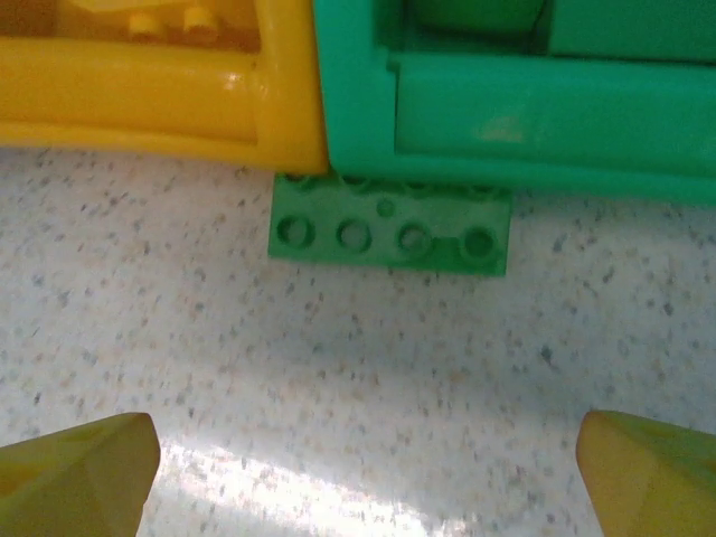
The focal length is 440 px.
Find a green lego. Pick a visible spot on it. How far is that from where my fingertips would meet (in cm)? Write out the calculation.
Where the fingertips would meet: at (366, 435), depth ≈ 9.3 cm
Green lego: at (351, 220), depth ≈ 11.5 cm
Forward = object depth - fingertip depth = 11.5 - 9.3 = 2.2 cm
Right of the fingertips ≈ -0.3 cm
Down from the fingertips ≈ -4.8 cm
Straight-line distance = sqrt(forward^2 + right^2 + down^2) = sqrt(2.2^2 + (-0.3)^2 + (-4.8)^2) = 5.3 cm
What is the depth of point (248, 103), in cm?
9.6
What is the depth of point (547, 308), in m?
0.126
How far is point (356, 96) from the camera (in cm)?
8.8
